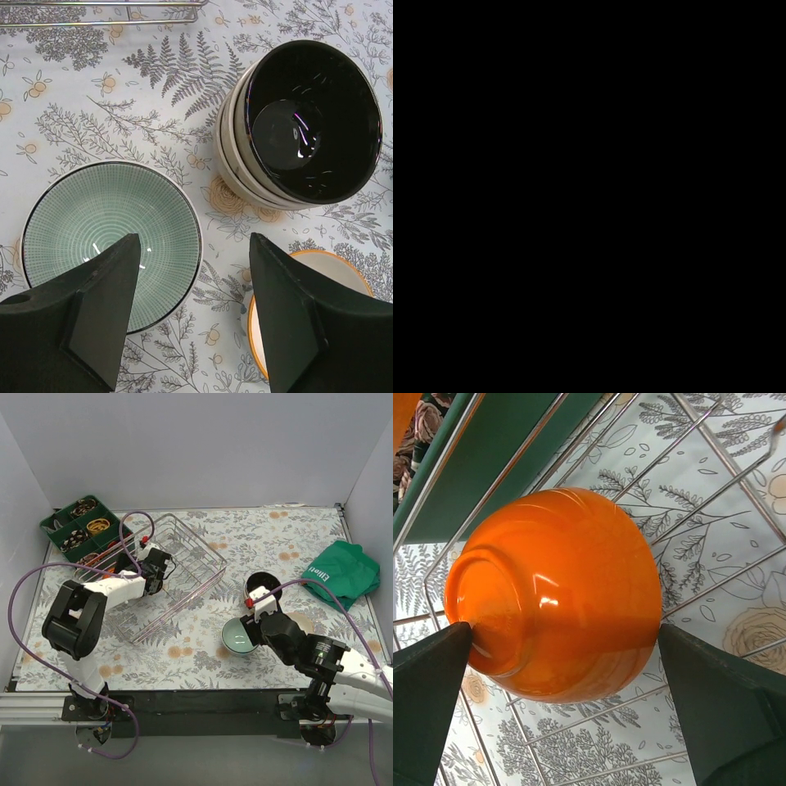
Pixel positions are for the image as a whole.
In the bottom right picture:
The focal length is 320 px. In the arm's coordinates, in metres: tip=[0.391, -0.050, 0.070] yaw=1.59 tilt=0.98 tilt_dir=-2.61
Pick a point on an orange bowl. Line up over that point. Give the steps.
Orange bowl: pixel (558, 589)
Going straight down, the gripper lands at: (564, 631)
Offset right in the picture ≈ 0.017 m
Offset up in the picture ≈ 0.022 m
Picture right, in the arm's axes = (cos(yaw), sin(yaw)) = (cos(1.59), sin(1.59)) = (-0.019, 1.000)
Picture up, in the arm's axes = (-sin(yaw), cos(yaw)) = (-1.000, -0.019)
Move = offset right · picture right + offset up · picture up = 0.017 · (-0.019, 1.000) + 0.022 · (-1.000, -0.019) = (-0.022, 0.017) m
Goal = tip + move = (0.391, -0.050) + (-0.022, 0.017) = (0.369, -0.033) m
Distance to move = √((-0.022)² + 0.017²) = 0.028 m
Lined up already (within 0.02 m)? 0.028 ≥ 0.02, so no
